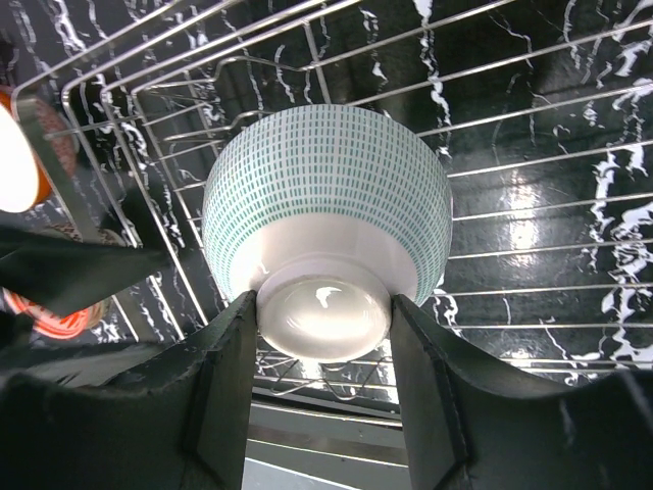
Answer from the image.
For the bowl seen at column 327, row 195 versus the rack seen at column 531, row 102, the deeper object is the rack.
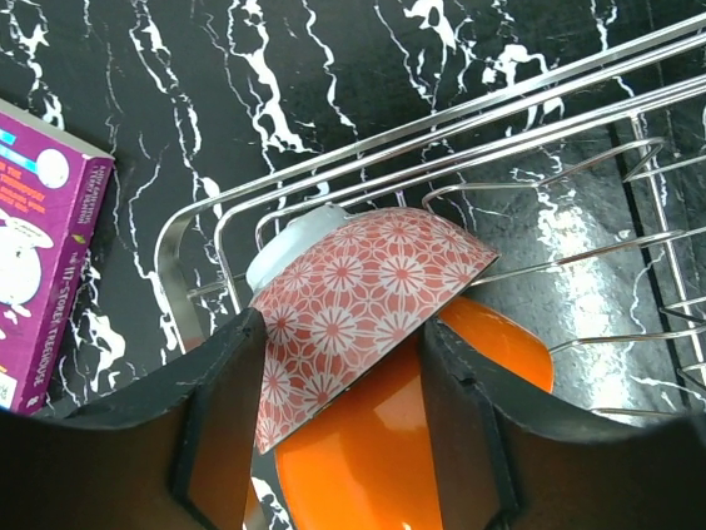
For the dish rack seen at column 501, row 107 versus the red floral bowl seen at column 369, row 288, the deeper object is the dish rack.
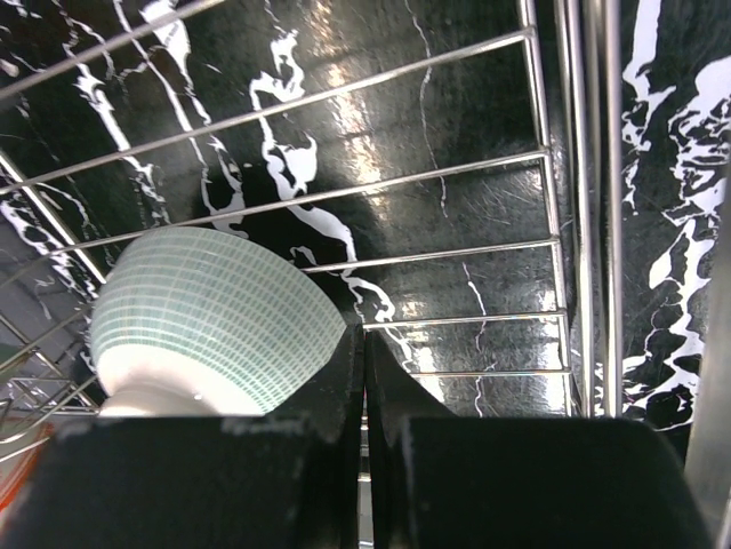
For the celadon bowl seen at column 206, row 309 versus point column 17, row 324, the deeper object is point column 17, row 324.
